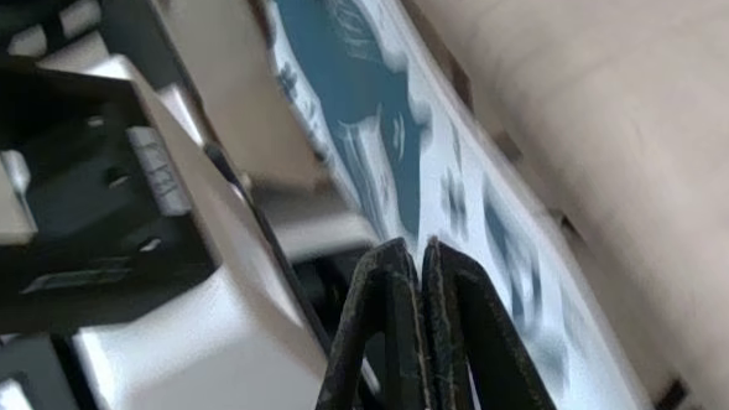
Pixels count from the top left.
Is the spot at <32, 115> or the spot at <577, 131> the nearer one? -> the spot at <32, 115>
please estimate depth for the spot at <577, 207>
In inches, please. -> approximately 14.4 inches
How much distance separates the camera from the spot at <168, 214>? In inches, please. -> approximately 11.5 inches
